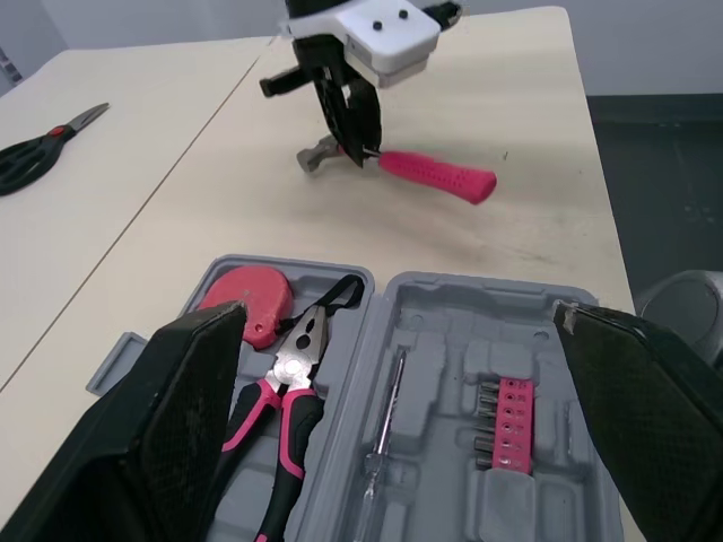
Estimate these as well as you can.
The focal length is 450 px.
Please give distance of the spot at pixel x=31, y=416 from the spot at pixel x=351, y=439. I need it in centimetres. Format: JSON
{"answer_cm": 20.8}
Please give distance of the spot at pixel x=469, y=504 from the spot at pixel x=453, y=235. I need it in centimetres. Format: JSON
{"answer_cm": 18.1}
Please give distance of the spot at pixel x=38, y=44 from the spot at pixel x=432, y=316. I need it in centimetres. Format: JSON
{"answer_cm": 111.7}
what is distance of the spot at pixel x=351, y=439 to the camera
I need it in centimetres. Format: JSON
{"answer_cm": 21.5}
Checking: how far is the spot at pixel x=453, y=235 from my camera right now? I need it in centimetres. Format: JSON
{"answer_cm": 32.3}
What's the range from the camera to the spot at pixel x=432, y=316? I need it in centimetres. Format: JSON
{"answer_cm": 26.9}
